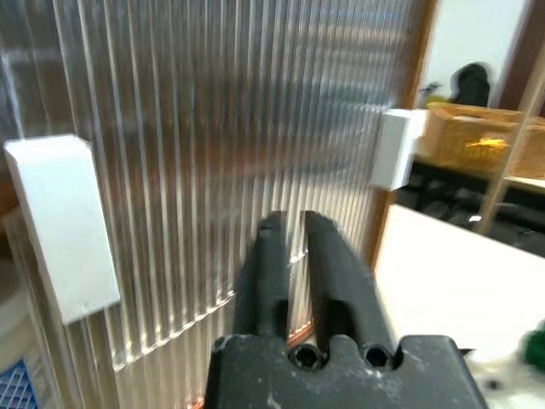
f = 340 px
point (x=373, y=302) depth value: 2.6 in
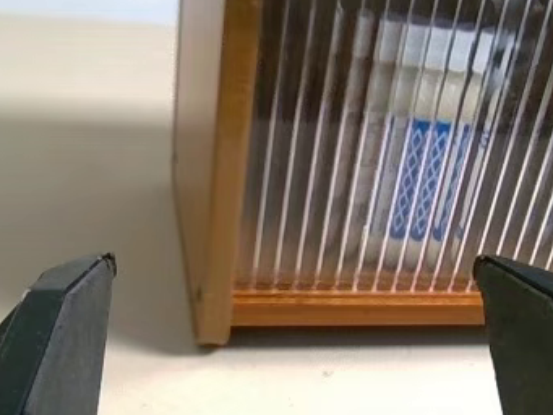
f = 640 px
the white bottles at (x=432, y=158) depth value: 7.9 in
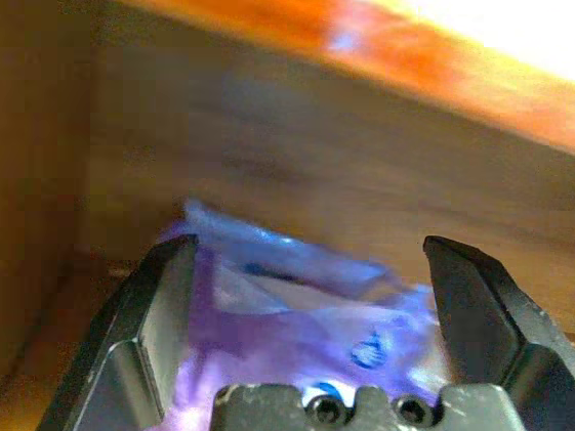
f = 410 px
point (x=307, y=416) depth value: 2.3 in
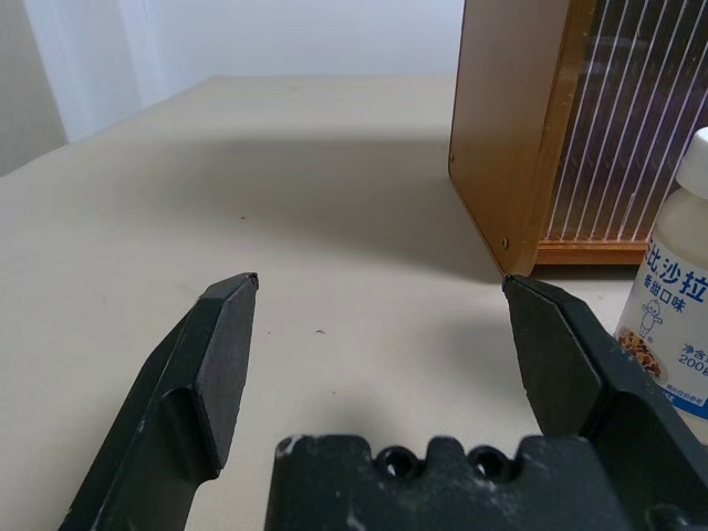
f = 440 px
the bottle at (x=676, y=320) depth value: 5.6 in
